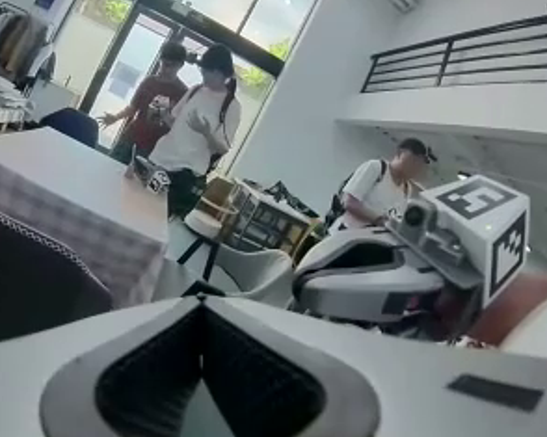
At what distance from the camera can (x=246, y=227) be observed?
3.332 metres

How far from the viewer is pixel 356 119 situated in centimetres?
420.5

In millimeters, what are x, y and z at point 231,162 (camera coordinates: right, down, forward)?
(-649, -880, 4375)

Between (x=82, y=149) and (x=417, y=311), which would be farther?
(x=82, y=149)

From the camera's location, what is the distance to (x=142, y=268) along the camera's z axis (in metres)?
0.804

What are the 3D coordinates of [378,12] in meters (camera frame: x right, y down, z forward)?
(2.068, -3.512, 4.212)

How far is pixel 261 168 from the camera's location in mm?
4423

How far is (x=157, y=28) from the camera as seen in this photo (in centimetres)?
339.4

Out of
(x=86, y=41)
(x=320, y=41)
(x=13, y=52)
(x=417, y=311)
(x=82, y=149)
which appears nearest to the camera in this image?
(x=417, y=311)

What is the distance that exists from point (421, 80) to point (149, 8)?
4.131m

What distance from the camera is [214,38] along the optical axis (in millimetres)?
3701

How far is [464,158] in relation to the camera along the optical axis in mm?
3690

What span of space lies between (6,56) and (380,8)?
19.954 feet

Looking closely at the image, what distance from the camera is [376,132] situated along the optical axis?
4.874 m

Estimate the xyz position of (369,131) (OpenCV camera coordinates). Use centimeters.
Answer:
(171.7, -146.8, 482.0)

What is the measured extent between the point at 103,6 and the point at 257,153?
3.417m

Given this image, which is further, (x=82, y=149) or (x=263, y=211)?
(x=263, y=211)

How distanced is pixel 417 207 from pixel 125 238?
74.5 centimetres

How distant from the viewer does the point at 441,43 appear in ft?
10.428

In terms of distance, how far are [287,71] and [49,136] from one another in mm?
3893

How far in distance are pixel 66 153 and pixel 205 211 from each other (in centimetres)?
249.0

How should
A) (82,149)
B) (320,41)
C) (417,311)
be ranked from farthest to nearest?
(320,41), (82,149), (417,311)

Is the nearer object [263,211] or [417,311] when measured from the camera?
[417,311]
